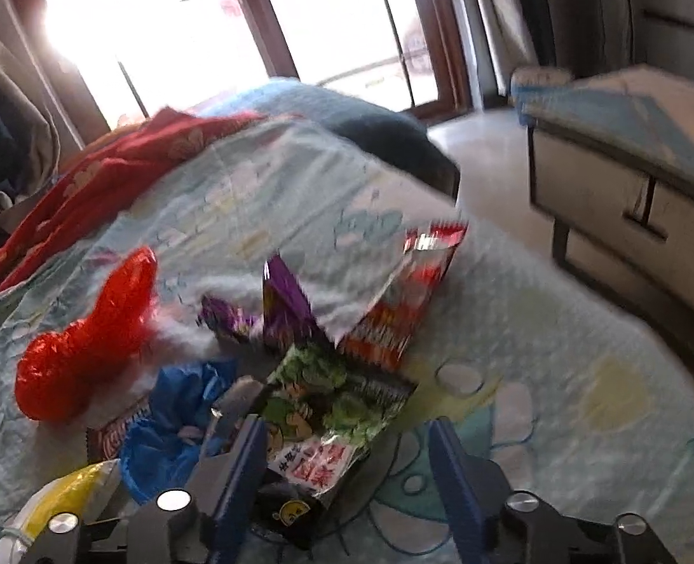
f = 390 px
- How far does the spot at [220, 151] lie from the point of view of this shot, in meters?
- 0.424 meters
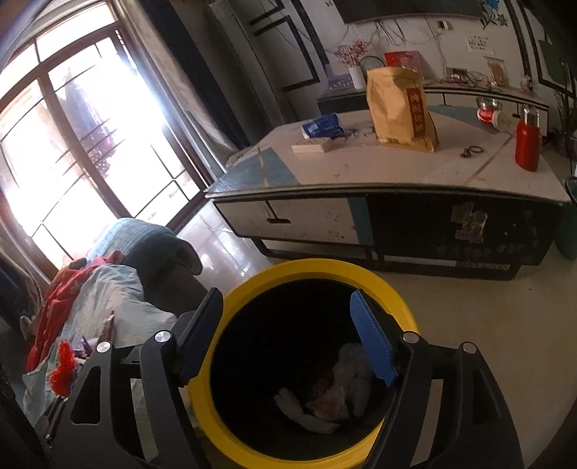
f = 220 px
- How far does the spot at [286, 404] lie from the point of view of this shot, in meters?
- 0.334 meters
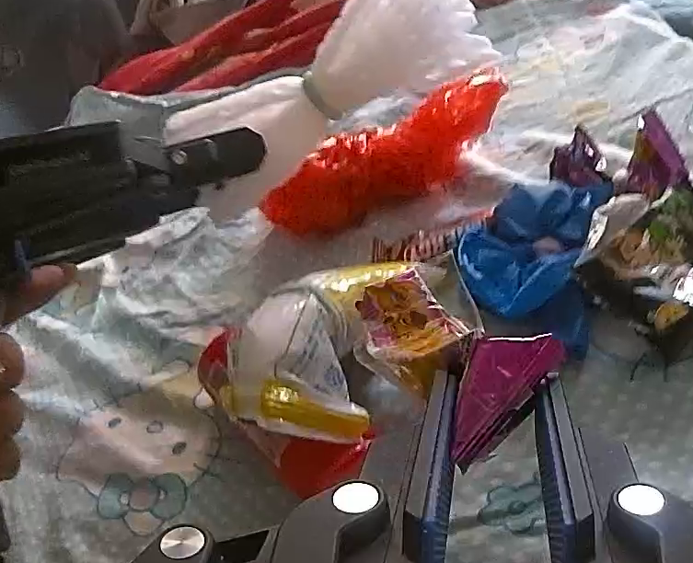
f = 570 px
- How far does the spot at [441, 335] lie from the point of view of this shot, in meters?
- 0.131 meters
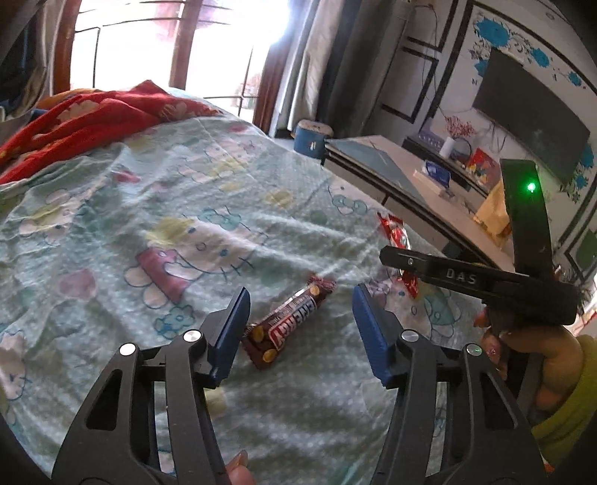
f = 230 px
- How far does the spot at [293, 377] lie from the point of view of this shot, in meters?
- 0.116 meters
